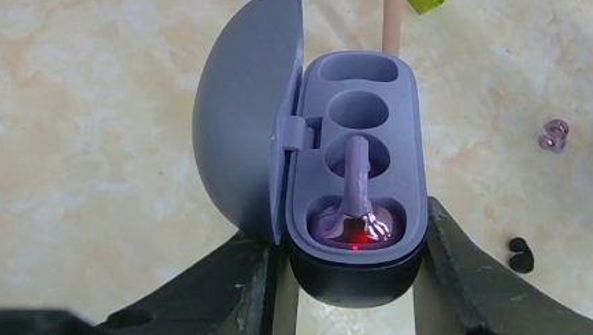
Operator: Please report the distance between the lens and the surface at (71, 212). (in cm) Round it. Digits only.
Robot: 36
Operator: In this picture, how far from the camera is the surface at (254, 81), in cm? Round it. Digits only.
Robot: 11
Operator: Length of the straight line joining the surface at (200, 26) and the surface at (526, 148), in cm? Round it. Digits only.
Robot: 28
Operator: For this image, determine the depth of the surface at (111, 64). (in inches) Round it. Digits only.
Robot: 16
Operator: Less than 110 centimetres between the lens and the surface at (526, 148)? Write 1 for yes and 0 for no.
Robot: 1
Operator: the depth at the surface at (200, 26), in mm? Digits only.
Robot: 444
